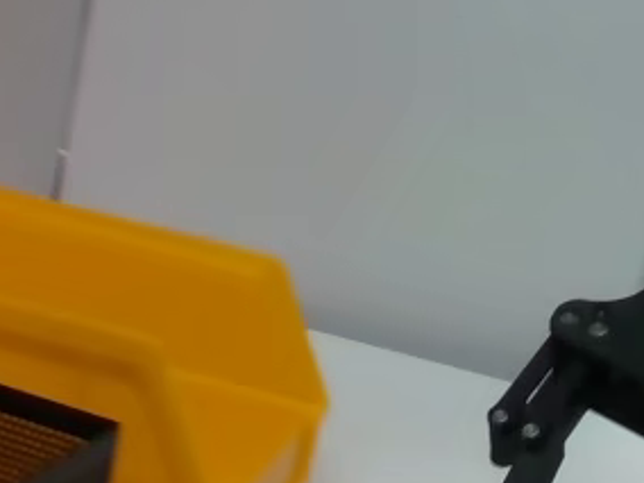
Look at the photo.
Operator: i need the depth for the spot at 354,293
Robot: 936 mm
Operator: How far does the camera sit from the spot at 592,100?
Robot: 879 mm
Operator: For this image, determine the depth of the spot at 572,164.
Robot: 890 mm
